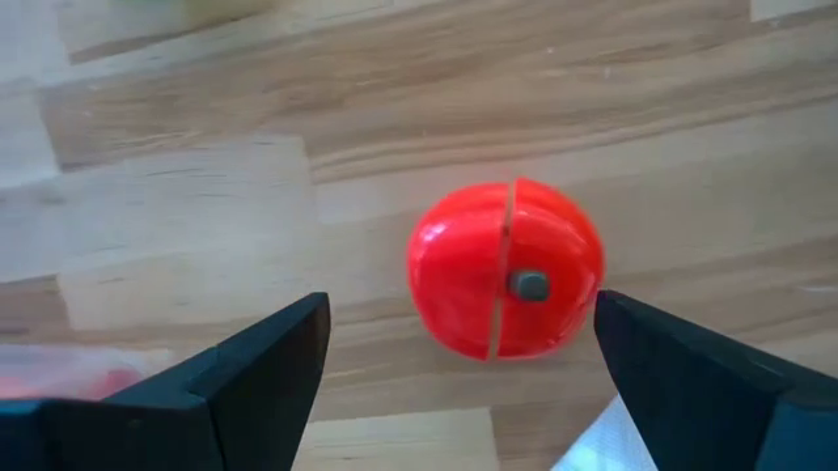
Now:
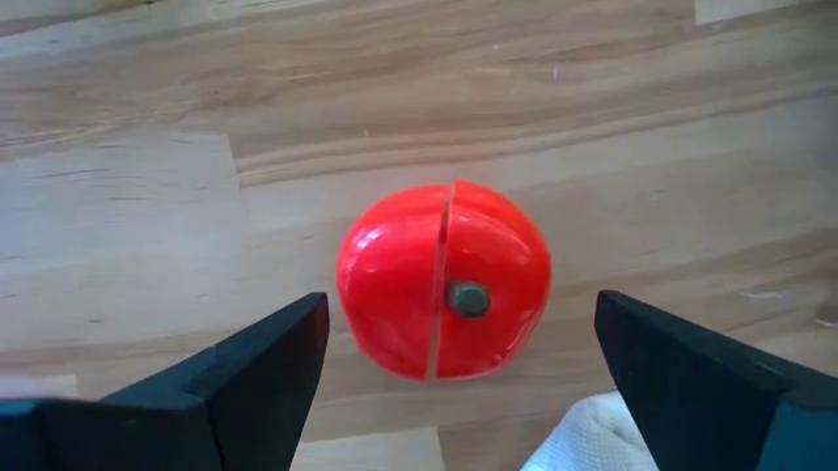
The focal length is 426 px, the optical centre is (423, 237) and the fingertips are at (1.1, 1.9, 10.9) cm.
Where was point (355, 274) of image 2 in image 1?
[425, 262]
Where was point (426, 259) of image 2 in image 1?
[487, 249]
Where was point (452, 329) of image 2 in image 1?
[513, 312]
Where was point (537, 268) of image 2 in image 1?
[592, 258]
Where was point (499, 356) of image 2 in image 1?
[556, 338]
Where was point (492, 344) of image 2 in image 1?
[551, 326]
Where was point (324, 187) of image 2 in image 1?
[389, 184]
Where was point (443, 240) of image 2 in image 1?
[505, 234]
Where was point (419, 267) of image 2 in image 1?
[481, 256]
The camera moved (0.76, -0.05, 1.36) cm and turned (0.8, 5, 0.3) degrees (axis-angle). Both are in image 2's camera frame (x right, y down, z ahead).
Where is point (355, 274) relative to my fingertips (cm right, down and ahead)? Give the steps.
Same point in image 1: (425, 262)
Lens distortion: small
With the camera's turn undone = (425, 262) rotated by (-0.8, -5, -0.3) degrees = (388, 268)
Parallax in x = 388 − 355 = 33 px
Pixels from centre = 388 − 423 = -35 px
Depth = (focal length × move right − pixels from centre × move ahead) ÷ parallax = (426 × 0.76 − (-35) × 1.36) ÷ 33 = (323.76 − (-47.6)) ÷ 33 = 371.36 ÷ 33 = 11.3 cm
Right of the camera = (x − centre x) × depth ÷ focal length = (355 − 423) × 11.3 ÷ 426 = -1.8 cm
Down from the camera = (y − centre y) × depth ÷ focal length = (274 − 237) × 11.3 ÷ 426 = 1.0 cm
Offset = (right, down, depth) − fingertips = (-1.8, 1.0, 11.3) − (1.1, 1.9, 10.9) = (-2.9, -0.9, 0.4) cm
Would closing now pinch that exact spot? maybe
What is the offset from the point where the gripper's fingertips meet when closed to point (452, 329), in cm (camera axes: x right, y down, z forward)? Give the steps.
Same point in image 1: (513, 312)
Lens distortion: small
With the camera's turn undone = (513, 312) rotated by (-0.8, -5, -0.3) degrees = (475, 317)
Parallax in x = 475 − 452 = 23 px
Pixels from centre = 475 − 423 = 52 px
Depth = (focal length × move right − pixels from centre × move ahead) ÷ parallax = (426 × 0.76 − 52 × 1.36) ÷ 23 = (323.76 − 70.72) ÷ 23 = 253.04 ÷ 23 = 11.0 cm
Right of the camera = (x − centre x) × depth ÷ focal length = (452 − 423) × 11.0 ÷ 426 = 0.7 cm
Down from the camera = (y − centre y) × depth ÷ focal length = (329 − 237) × 11.0 ÷ 426 = 2.4 cm
Offset = (right, down, depth) − fingertips = (0.7, 2.4, 11.0) − (1.1, 1.9, 10.9) = (-0.4, 0.5, 0.1) cm
Would closing now pinch that exact spot? yes
